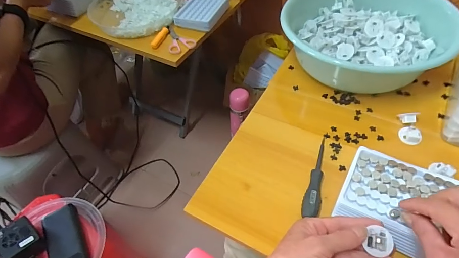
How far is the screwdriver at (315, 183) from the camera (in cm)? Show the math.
Edge pixels: (322, 139), (311, 217)
Actual size across the view ≈ 11.7 cm
Size in the image = √((322 − 311)² + (217 − 139)²) = 79 px
Focal length ≈ 290 px
Distance from the camera = focal length × actual size / size in the image = 290 × 11.7 / 79 = 42.9 cm
